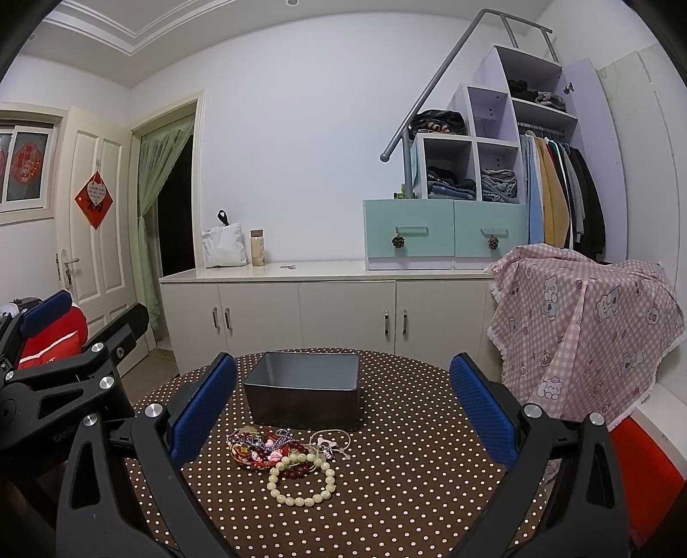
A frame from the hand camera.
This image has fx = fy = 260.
**Which is the more faraway one, pixel (386, 343) or pixel (162, 103)?**
pixel (162, 103)

**Need to know the nearer one: pixel (336, 374) or pixel (345, 302).**
pixel (336, 374)

**farther from camera: pixel (267, 199) than pixel (560, 248)? (yes/no)**
Yes.

